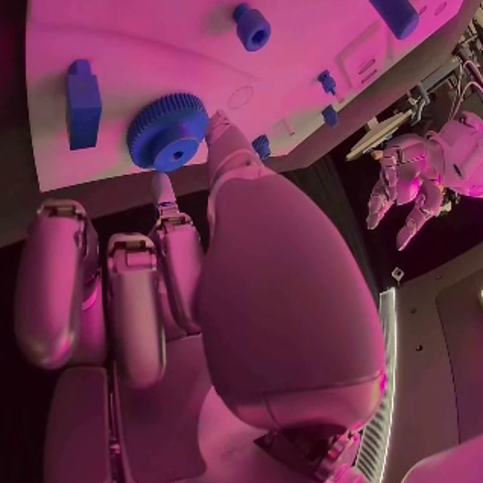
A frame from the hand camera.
Q: Which lies at the greater depth: the gear or the blue block?
A: the gear
Q: What's the span of the blue block along its longest direction?
A: around 0.030 meters
